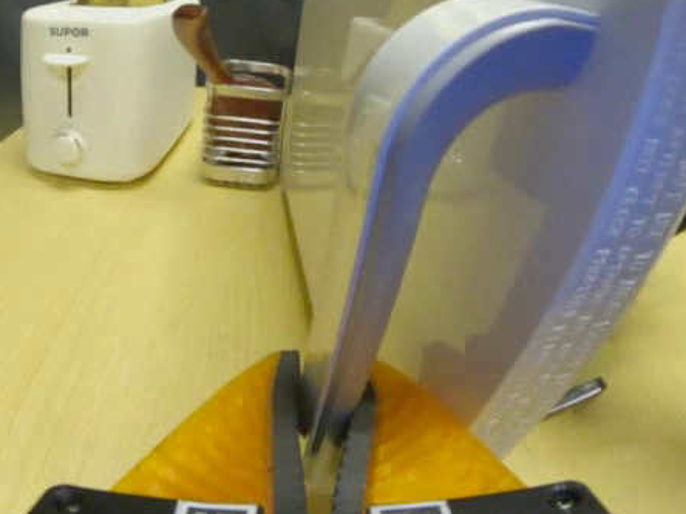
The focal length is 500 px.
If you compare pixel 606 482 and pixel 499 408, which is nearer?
pixel 499 408

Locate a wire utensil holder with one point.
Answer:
[246, 124]

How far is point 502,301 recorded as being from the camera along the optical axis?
11.2 cm

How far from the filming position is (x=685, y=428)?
0.848 ft

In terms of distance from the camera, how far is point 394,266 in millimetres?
90

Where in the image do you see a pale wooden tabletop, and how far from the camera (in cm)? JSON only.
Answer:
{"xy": [25, 338], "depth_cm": 24.6}

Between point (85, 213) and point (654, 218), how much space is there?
15.86 inches

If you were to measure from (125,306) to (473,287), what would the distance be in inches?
9.60

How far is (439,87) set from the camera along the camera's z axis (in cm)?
7.2

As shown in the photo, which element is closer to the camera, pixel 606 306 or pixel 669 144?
pixel 669 144

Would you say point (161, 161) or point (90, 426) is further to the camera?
point (161, 161)

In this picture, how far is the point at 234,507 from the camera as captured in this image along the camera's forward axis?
0.255ft

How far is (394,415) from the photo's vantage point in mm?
118

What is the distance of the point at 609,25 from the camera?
0.229 feet

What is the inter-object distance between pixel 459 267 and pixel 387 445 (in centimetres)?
5.5

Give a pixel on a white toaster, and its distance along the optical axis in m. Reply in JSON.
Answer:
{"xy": [105, 88], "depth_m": 0.357}

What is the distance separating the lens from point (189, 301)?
0.314 m

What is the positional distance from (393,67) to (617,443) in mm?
293

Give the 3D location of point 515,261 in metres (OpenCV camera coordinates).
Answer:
(0.039, 0.002, 0.107)

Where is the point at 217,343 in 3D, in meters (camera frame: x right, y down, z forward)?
(-0.074, 0.061, 0.287)
